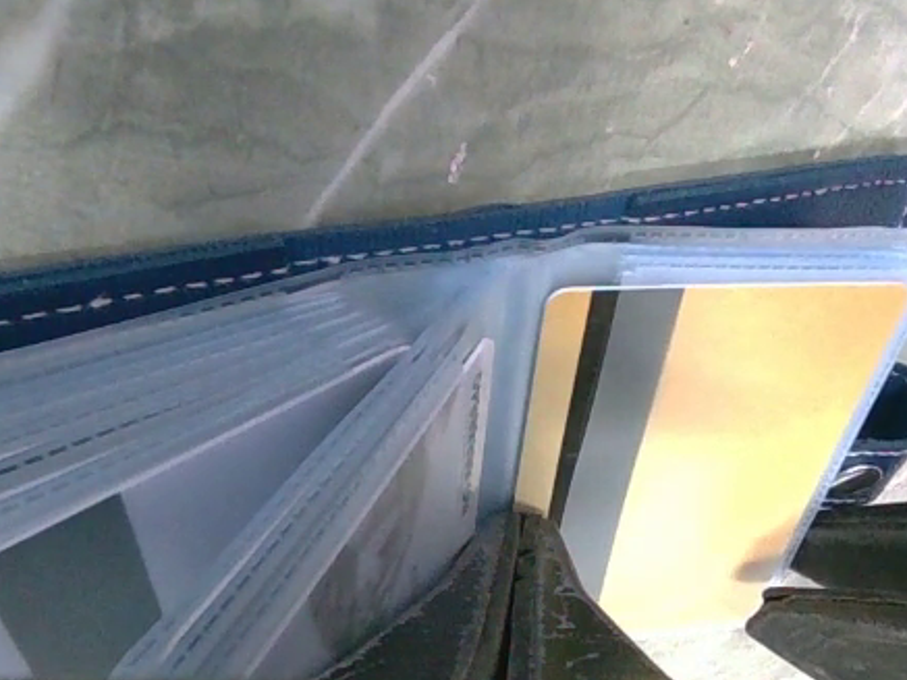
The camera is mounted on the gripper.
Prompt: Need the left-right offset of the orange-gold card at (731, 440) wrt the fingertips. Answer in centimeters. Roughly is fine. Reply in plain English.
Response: 3 centimetres right, more or less.

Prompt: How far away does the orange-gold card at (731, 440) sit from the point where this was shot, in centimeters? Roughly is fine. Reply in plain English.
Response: The camera is 14 centimetres from the orange-gold card at (731, 440).

